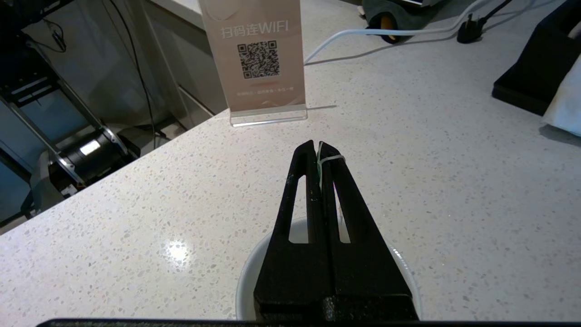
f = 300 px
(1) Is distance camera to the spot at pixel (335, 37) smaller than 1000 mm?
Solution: Yes
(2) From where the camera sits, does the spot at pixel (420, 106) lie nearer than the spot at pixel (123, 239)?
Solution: No
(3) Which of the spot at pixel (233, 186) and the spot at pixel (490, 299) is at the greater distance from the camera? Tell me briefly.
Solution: The spot at pixel (233, 186) is more distant.
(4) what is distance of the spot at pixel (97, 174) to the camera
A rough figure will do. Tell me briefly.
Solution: Estimated at 952 mm.
